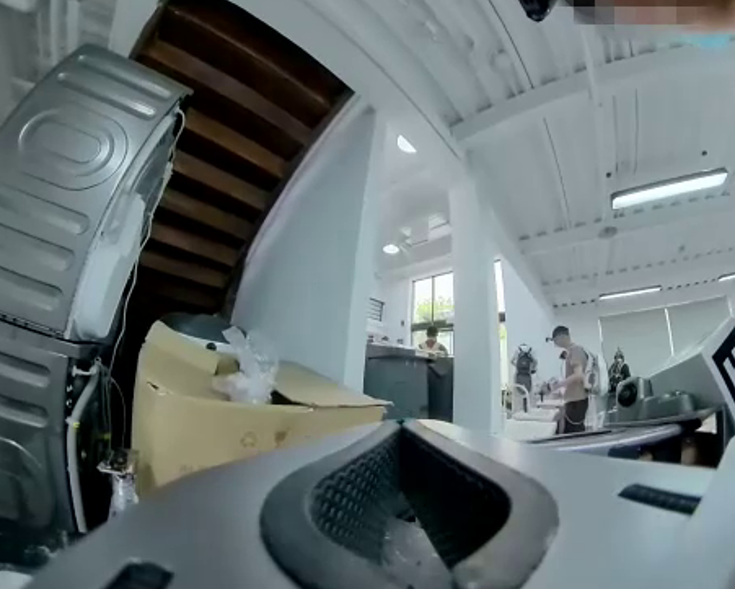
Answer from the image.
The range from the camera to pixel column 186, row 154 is 134cm.
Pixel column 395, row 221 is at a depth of 293cm.
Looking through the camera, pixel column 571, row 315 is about 387cm away.
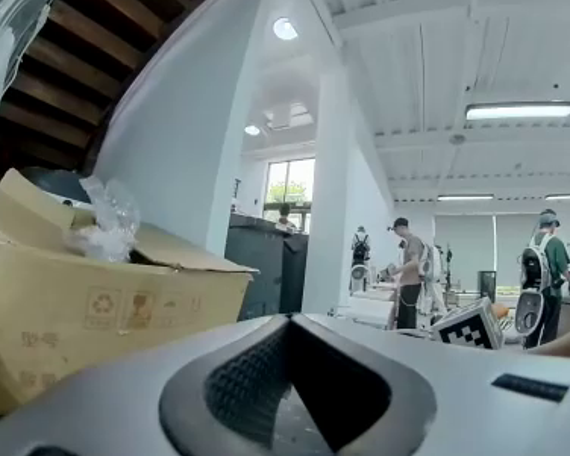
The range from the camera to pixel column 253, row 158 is 322cm.
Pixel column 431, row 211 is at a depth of 421cm.
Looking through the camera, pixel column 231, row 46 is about 95cm away.
